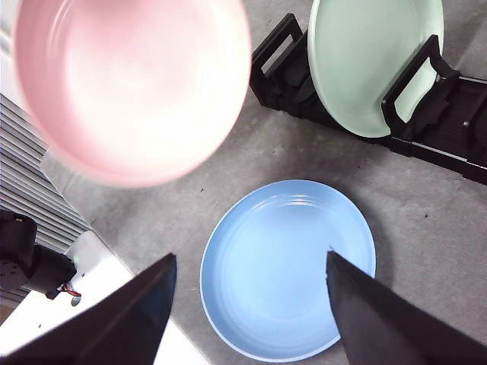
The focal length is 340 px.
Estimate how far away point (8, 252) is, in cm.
44.1
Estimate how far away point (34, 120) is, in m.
0.280
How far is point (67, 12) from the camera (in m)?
0.287
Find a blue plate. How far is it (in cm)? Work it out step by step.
Location: (285, 266)
Edges: (238, 351), (331, 188)
Size in pixels = √((331 - 238)² + (351 - 188)²) = 188 px
Real size ≈ 19.5 cm
Distance = focal length × real size / size in pixels = 340 × 19.5 / 188 = 35.3 cm
